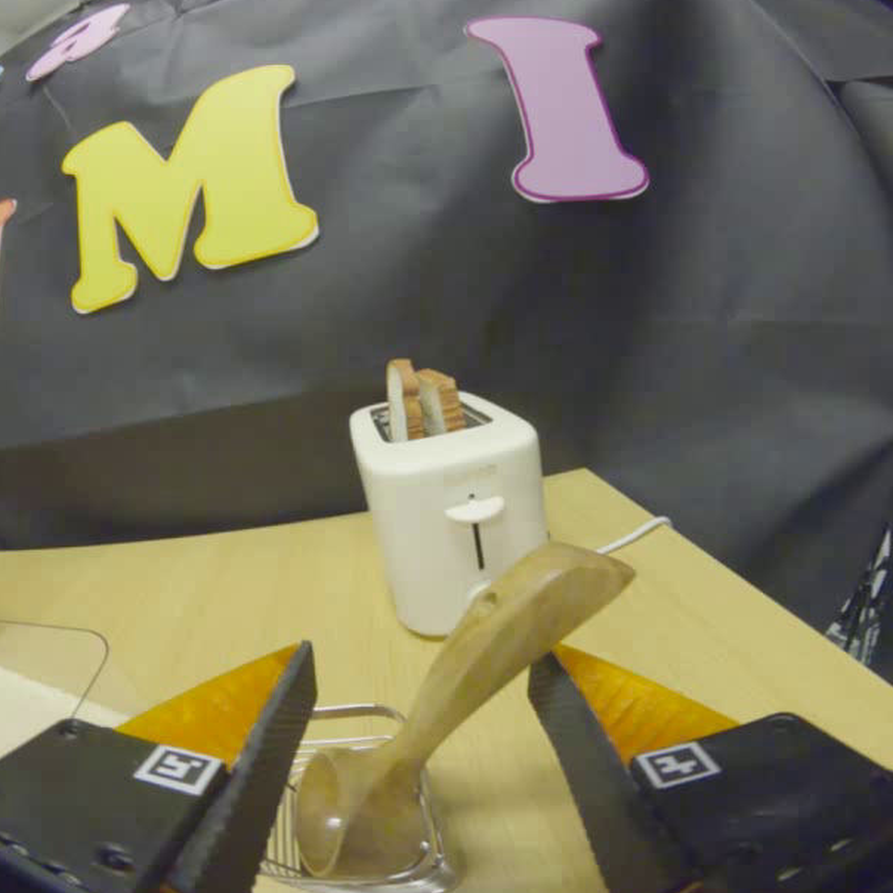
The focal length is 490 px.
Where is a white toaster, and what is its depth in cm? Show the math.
Pixel: (448, 501)
Edges: (374, 528), (542, 486)
Apparent span = sqrt((542 - 374)^2 + (528 - 486)^2) = 173 px
Actual span ≈ 12.0 cm
Depth = focal length * actual span / apparent span = 490 * 12.0 / 173 = 34.0 cm
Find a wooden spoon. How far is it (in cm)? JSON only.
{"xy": [496, 635], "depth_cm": 10.8}
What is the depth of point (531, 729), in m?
0.242
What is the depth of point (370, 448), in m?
0.352
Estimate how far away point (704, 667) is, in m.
0.253
